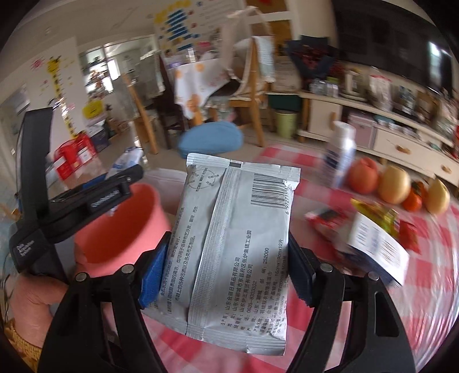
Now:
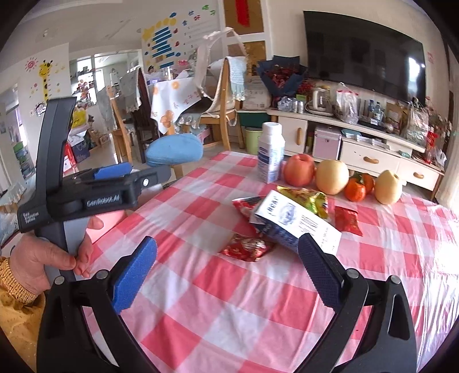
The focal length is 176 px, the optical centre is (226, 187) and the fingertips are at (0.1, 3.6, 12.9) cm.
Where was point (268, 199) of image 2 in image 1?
[357, 225]
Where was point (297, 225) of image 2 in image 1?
[381, 251]
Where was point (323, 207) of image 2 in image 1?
[393, 225]
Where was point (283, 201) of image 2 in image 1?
[370, 226]
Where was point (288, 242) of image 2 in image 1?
[374, 271]
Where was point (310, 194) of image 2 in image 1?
[384, 210]
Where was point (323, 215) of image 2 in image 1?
[394, 234]
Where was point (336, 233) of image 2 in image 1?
[405, 254]
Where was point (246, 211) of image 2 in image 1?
[324, 231]
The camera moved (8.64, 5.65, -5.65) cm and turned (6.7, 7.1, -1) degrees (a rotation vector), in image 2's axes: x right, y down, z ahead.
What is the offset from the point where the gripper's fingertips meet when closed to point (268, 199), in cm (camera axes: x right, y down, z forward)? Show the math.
In image 1: (357, 225)
Lens distortion: too large to triangulate
Depth by eye ≈ 24.2 cm
Right of the camera ≈ 5.8 cm
Down from the camera ≈ 1.8 cm
Offset = (right, down, depth) - fingertips = (5.8, 1.8, 24.2) - (0.1, 3.6, 12.9) = (5.7, -1.8, 11.3) cm
Would the fingertips close on that exact spot? no
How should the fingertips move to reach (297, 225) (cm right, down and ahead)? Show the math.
In image 1: (381, 251)
Lens distortion: too large to triangulate
Depth by eye ≈ 22.1 cm
Right of the camera ≈ 9.6 cm
Down from the camera ≈ 5.1 cm
Offset = (right, down, depth) - fingertips = (9.6, 5.1, 22.1) - (0.1, 3.6, 12.9) = (9.5, 1.5, 9.2) cm
Would the fingertips close on that exact spot? no
